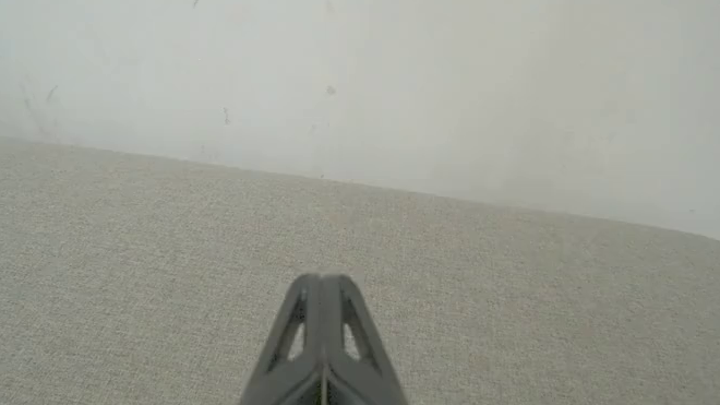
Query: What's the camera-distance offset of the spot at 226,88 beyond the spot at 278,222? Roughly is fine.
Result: About 194mm further away.
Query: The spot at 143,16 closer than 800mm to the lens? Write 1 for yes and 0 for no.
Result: 1
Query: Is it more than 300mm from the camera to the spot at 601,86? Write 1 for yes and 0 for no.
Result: 1
